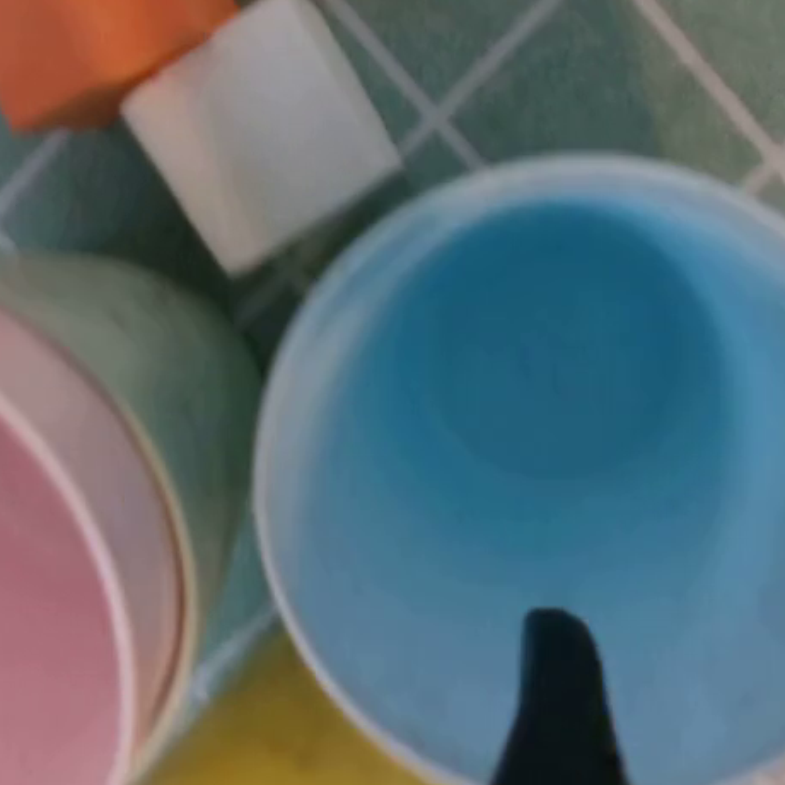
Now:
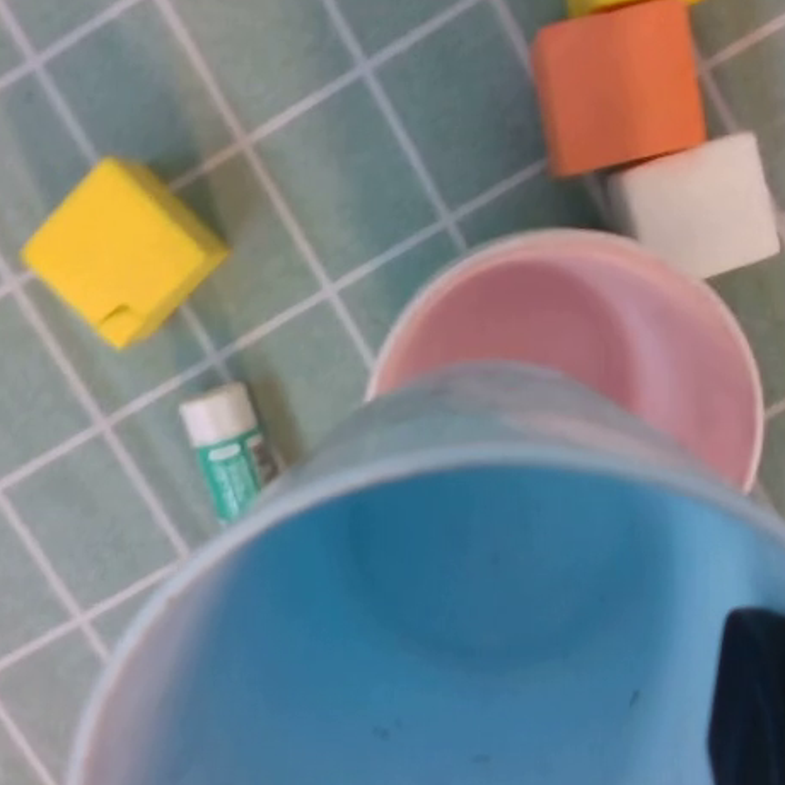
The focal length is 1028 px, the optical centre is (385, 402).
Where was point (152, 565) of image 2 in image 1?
out of view
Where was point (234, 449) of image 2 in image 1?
out of view
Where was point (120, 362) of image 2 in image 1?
out of view
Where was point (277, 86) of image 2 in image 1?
out of view
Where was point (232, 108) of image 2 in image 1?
out of view
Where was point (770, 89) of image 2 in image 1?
out of view
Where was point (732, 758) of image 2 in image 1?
on the gripper
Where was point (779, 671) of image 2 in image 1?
on the gripper
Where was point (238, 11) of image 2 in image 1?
out of view
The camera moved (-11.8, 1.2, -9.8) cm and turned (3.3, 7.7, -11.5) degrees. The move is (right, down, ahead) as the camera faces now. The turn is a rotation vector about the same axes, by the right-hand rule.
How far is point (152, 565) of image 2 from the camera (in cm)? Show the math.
In image 1: out of view, so can't triangulate
Estimated depth ≈ 31.7 cm
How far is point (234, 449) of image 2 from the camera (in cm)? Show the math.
In image 1: out of view, so can't triangulate
Estimated depth ≈ 29.6 cm
